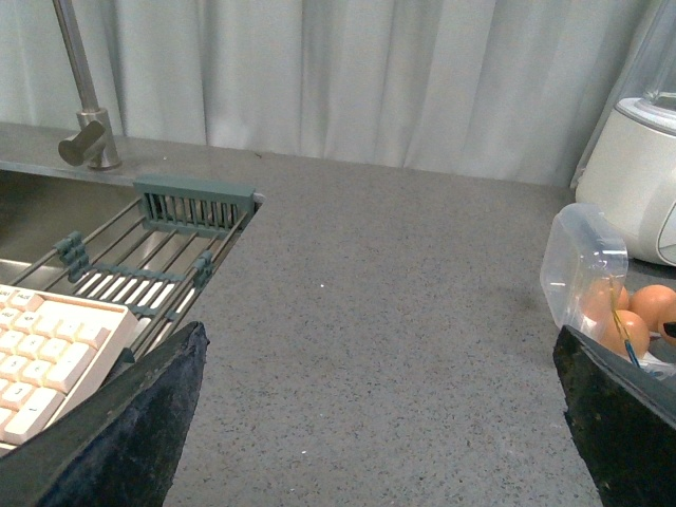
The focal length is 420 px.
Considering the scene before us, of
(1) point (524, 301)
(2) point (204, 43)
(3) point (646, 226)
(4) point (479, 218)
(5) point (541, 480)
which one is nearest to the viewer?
(5) point (541, 480)

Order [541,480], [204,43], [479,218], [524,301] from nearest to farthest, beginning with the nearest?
1. [541,480]
2. [524,301]
3. [479,218]
4. [204,43]

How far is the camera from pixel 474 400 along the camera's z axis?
33.5 centimetres

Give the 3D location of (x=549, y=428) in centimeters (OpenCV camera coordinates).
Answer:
(16.1, 12.8, 31.7)

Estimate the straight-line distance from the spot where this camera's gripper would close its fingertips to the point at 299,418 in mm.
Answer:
236

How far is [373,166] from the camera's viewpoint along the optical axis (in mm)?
740

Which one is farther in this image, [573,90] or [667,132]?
[573,90]

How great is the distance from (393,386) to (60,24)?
63.5cm

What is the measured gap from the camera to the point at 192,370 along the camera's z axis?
91mm

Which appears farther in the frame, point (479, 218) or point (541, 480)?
point (479, 218)

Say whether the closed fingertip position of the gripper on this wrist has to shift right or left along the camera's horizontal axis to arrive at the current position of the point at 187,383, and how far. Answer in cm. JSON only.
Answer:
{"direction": "left", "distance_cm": 4.2}

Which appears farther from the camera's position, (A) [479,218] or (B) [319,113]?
(B) [319,113]

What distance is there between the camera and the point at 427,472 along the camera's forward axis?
0.281 m

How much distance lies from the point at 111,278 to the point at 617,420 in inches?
23.04

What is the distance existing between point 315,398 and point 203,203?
409mm

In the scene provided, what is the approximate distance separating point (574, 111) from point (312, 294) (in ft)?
1.680

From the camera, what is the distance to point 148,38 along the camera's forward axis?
684mm

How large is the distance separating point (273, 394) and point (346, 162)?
0.508 meters

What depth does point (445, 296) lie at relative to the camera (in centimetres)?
44.9

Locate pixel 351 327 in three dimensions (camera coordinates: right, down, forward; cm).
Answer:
(1.3, 6.5, 40.1)

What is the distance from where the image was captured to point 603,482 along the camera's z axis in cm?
8.2

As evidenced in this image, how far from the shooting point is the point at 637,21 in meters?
0.572

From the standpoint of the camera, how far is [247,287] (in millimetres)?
446

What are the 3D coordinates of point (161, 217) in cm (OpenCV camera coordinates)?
(-27.8, -6.7, 66.2)

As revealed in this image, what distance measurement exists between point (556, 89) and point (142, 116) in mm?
700

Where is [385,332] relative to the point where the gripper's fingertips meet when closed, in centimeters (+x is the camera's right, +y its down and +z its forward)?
(3.4, 5.0, 29.5)

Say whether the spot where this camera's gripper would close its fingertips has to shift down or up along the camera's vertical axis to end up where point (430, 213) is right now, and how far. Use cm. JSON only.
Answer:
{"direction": "up", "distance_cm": 8.4}
